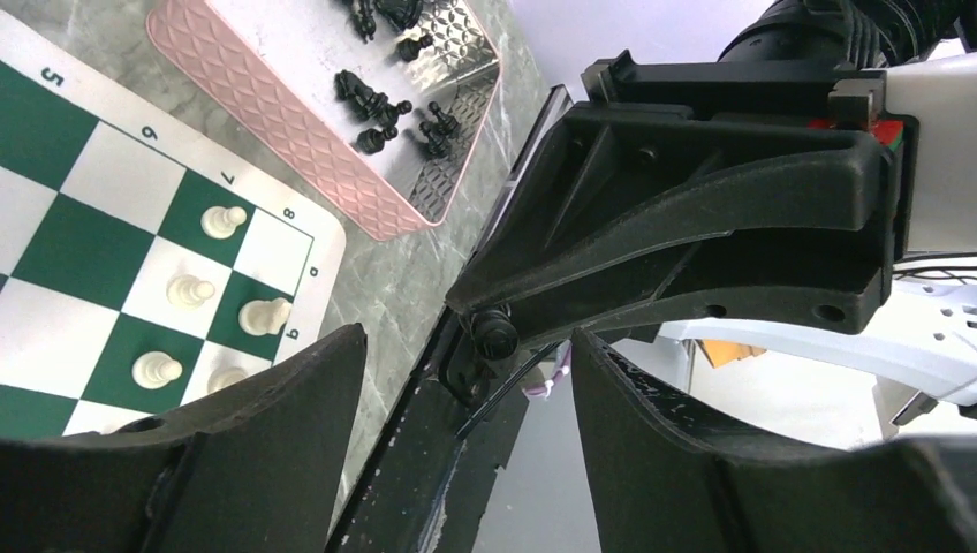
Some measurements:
how much to nudge the hand left or right for the black pawn @ x=408, y=46
Use a full sentence.
For the fingers to line up with the black pawn @ x=408, y=46, the hand should shift 5.4 cm to the left.

If the end effector travels 40 cm straight along where it's pointed, does it stop short of the black pawn @ x=408, y=46? Yes or no?
no

Relative to my fingertips, how far to the side is the board @ x=113, y=175? Use a full sentence.
The arm's lateral step to align the jaws with the board @ x=113, y=175 is 15.6 cm to the left.

Work out how far the board @ x=113, y=175 is from the camera's viewpoint. Use a full sentence.
The z-distance from the camera to the board @ x=113, y=175 is 21.2 cm.

